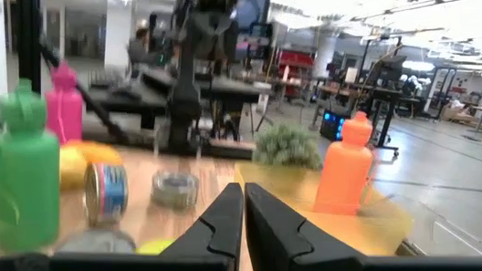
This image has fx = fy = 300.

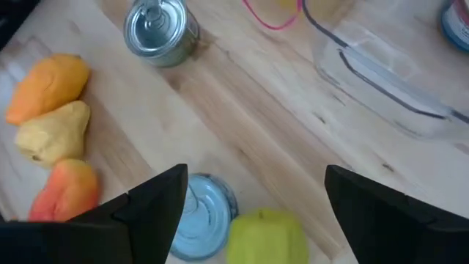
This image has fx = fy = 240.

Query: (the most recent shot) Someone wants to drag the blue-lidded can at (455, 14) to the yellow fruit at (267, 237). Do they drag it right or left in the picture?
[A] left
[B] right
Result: A
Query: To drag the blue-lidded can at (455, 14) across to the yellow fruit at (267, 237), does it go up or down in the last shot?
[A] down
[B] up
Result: A
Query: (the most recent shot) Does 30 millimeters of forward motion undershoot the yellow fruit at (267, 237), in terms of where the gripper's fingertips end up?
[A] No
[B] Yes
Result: B
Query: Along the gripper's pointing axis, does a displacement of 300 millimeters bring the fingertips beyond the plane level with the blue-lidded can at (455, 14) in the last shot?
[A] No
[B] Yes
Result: B
